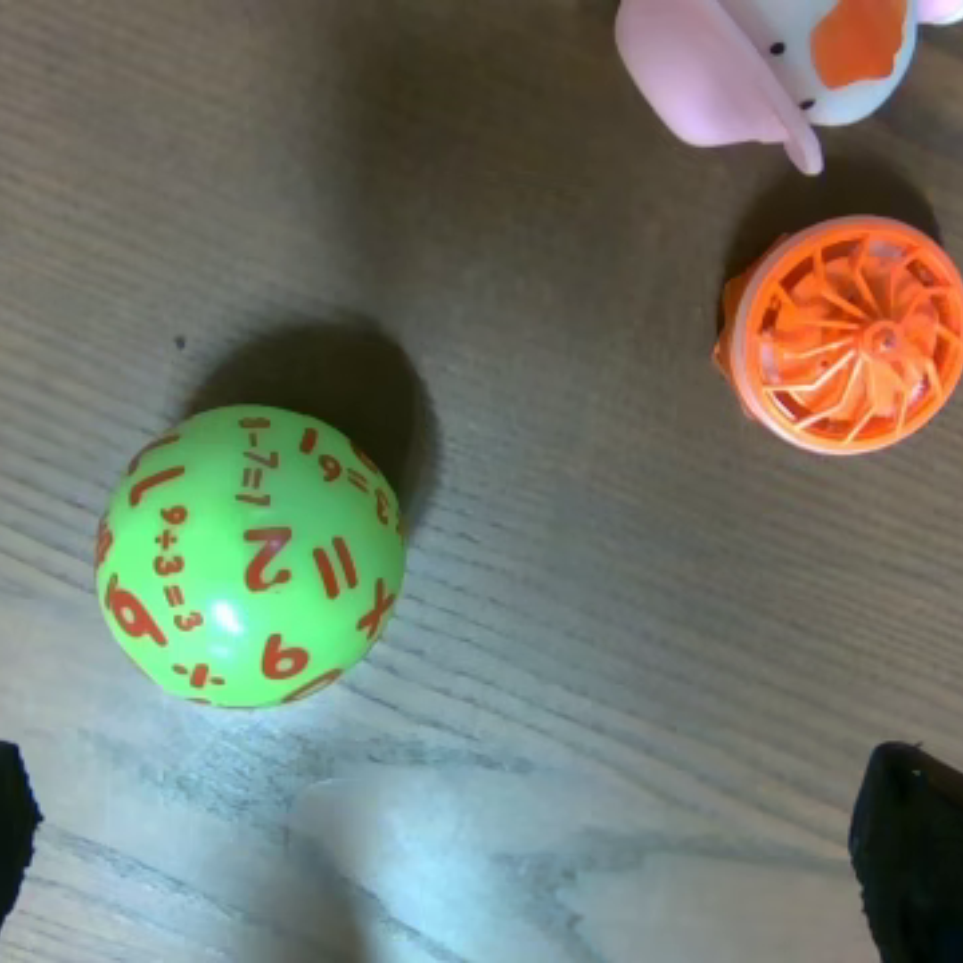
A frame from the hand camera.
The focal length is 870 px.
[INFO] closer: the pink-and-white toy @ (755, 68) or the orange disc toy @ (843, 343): the pink-and-white toy
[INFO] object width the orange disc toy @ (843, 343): 5.2 cm
